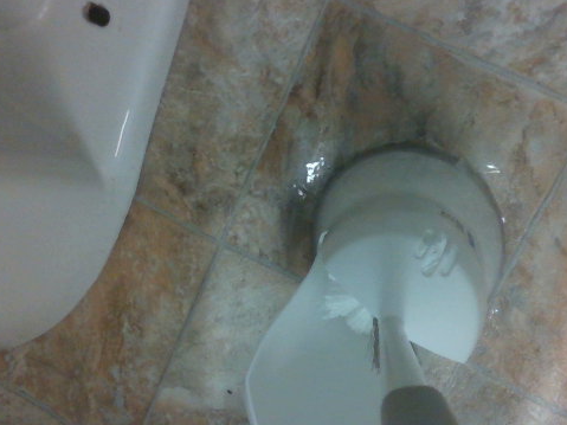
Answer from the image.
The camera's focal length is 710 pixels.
[request] How far is point column 362, row 39 from where the picture was taken? In millimetres, please.
[reply] 495 mm
[request] Point column 362, row 39 and point column 205, row 36: distance? In millimetres, please.
[reply] 112 mm
[request] please estimate depth for point column 232, row 91
In millimetres, please.
[reply] 520 mm
[request] Quick one: depth of point column 420, row 135? In millimetres, please.
[reply] 502 mm
[request] How long would a straight line from point column 420, row 135 to point column 381, row 139 be? In millimetres, please.
[reply] 27 mm
[request] How far is point column 205, row 36 from me, looking through this camera? In millimetres, please.
[reply] 514 mm
